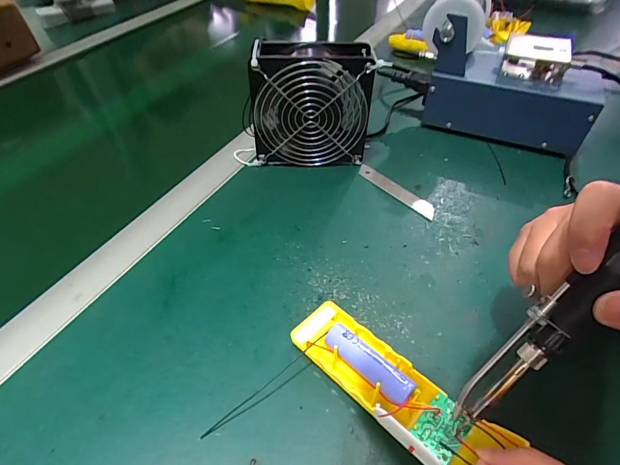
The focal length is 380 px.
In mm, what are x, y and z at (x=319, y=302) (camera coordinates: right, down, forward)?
(7, 58, 316)

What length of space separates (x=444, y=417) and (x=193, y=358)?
176 mm

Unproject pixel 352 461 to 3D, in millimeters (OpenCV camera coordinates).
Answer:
(26, 142, 238)

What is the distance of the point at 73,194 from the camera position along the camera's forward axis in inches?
36.35

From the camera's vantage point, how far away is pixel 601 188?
184 millimetres

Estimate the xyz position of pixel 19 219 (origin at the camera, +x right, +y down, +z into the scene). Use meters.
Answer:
(-0.637, -0.029, 0.842)

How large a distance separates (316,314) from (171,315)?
0.118 meters

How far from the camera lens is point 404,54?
0.564 meters

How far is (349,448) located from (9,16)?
2.402ft

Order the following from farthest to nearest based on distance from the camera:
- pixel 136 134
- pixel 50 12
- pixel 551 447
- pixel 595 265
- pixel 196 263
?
pixel 136 134
pixel 50 12
pixel 196 263
pixel 551 447
pixel 595 265

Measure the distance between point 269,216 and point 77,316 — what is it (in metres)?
0.183

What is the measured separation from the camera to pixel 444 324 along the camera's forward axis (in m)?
0.303

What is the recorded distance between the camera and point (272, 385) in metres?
0.271

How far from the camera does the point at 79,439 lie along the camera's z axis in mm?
246

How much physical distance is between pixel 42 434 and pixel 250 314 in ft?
0.501

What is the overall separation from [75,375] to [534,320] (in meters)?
0.296

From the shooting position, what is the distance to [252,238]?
36.3cm

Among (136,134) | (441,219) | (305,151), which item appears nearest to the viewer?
(441,219)

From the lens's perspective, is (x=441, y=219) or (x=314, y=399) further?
(x=441, y=219)

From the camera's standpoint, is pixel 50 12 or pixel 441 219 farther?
pixel 50 12

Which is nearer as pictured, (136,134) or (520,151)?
(520,151)

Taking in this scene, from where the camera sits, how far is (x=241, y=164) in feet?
1.439

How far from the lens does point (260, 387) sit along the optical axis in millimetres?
270
